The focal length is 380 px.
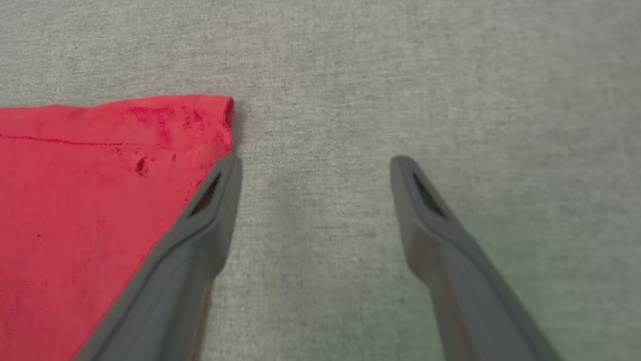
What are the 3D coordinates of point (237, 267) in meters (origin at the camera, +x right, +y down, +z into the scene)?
(-0.028, 0.029, 0.127)

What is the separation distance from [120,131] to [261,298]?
8.9 cm

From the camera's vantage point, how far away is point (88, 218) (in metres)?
0.14

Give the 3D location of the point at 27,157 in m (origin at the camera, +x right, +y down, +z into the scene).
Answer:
(-0.125, -0.009, 0.153)

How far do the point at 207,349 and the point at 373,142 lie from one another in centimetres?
8.7

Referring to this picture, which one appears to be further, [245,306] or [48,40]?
[48,40]

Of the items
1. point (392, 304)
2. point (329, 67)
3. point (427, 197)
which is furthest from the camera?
point (329, 67)

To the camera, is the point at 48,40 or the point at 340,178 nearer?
the point at 340,178

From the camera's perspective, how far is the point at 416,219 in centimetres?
8.3

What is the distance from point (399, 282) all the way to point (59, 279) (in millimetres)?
123

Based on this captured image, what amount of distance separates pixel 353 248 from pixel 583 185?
74mm

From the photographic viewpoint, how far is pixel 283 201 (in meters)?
0.13

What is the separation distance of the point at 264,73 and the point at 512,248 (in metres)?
0.11

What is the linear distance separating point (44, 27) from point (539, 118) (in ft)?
0.75

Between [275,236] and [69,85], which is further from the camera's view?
[69,85]

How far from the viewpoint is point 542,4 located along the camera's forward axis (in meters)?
0.13

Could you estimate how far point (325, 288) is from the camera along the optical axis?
0.396 feet

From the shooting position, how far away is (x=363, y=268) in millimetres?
120

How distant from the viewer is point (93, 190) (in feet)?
0.47

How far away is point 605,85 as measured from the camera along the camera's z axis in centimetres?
12.3

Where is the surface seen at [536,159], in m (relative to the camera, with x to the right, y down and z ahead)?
(0.070, -0.007, 0.120)

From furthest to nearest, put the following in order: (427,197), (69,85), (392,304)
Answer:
(69,85)
(392,304)
(427,197)

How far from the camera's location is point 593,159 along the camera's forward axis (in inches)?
4.64
